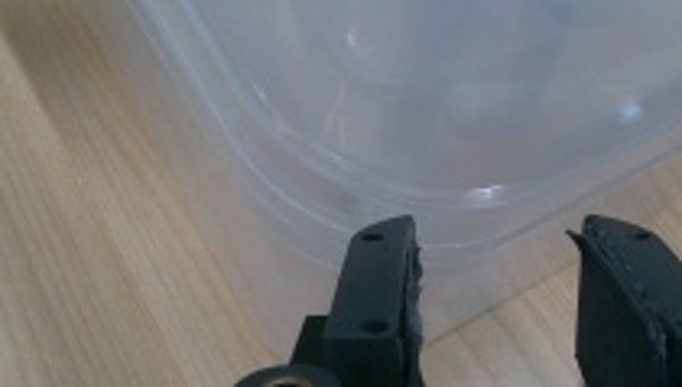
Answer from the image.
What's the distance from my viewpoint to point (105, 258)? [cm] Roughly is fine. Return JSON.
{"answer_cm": 22}

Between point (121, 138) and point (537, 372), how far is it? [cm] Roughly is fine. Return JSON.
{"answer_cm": 15}

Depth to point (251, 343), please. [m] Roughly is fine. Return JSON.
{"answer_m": 0.21}

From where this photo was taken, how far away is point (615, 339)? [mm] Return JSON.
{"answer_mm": 82}

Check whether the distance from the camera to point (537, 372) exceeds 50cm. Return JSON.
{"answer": false}

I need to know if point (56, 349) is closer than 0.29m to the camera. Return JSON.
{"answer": true}

